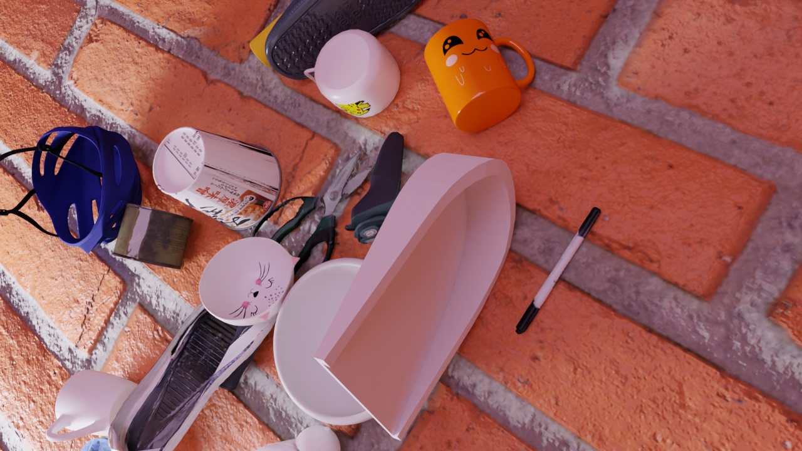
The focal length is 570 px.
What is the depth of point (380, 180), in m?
0.647
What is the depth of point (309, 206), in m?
0.730
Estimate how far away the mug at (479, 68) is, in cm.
63.9
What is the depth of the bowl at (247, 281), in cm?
70.0
